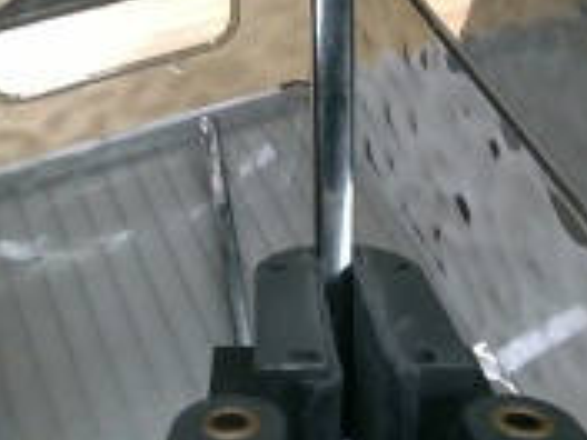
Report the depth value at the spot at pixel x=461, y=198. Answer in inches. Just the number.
8.5

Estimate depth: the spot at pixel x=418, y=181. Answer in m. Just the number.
0.236

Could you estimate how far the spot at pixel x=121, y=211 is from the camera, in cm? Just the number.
24.7

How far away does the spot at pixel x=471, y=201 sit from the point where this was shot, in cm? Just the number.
21.1

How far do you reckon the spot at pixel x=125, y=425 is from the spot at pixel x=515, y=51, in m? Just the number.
0.191

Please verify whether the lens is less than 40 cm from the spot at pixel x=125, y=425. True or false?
True

